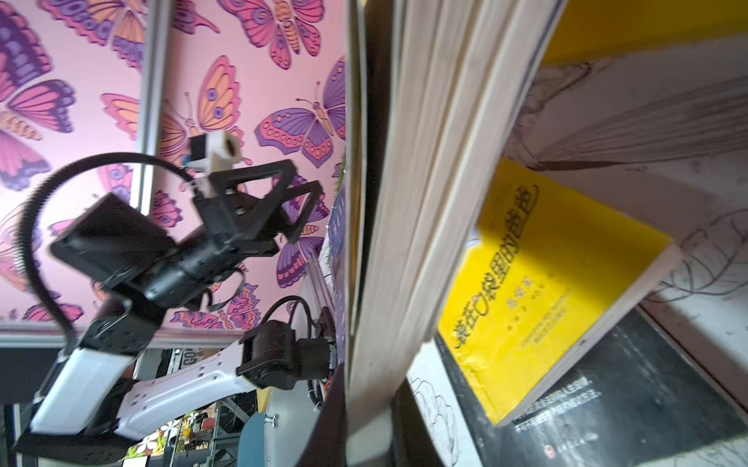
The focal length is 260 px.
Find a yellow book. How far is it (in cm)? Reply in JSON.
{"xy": [562, 263], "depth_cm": 15.3}
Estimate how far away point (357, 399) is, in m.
0.073
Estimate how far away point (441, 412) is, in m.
0.254
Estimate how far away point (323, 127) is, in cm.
62.7
